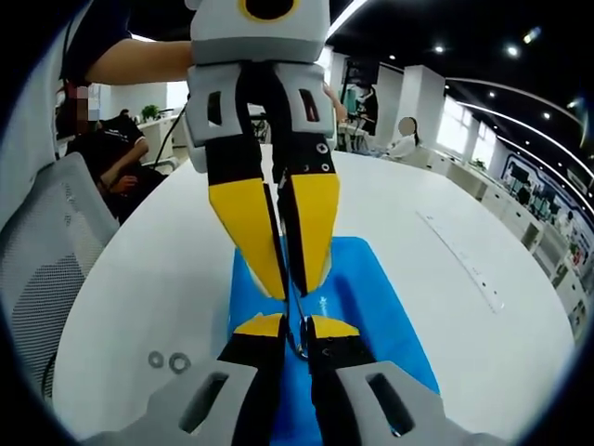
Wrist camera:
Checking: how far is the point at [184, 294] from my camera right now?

I'd estimate 16.5 cm.

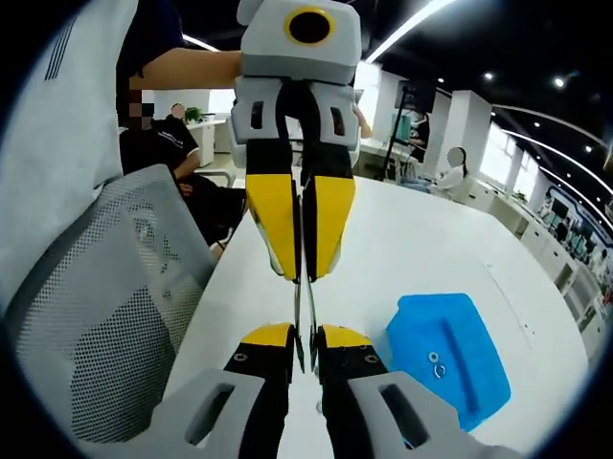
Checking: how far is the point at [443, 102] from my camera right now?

I'd estimate 297.3 cm.

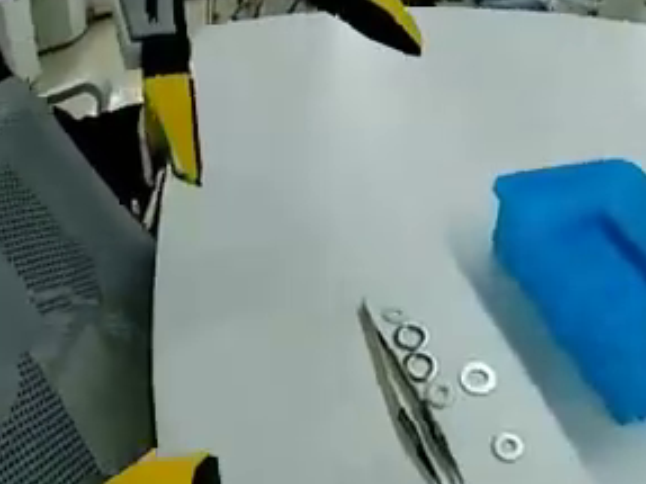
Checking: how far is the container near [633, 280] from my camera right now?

I'd estimate 27.5 cm.

